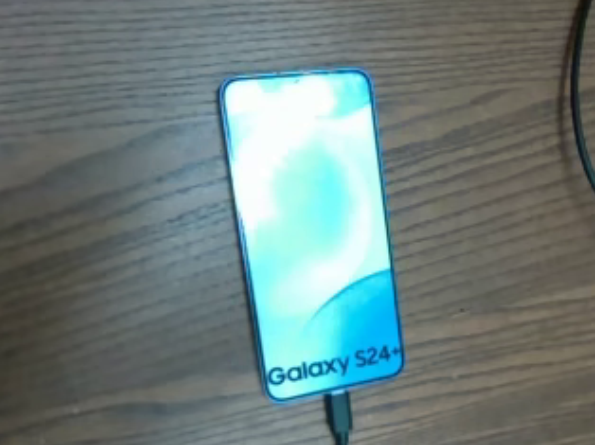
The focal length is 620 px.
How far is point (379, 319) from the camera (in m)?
0.319
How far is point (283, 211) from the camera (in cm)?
29.9
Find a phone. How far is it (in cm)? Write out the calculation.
Position in the image: (300, 122)
Edge pixels: (293, 75), (336, 388)
Size in the image = sqrt((336 - 293)**2 + (388 - 75)**2) = 316 px
Real size ~ 15.6 cm
Depth = focal length * real size / size in the image = 620 * 15.6 / 316 = 30.6 cm
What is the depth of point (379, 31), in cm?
31.4
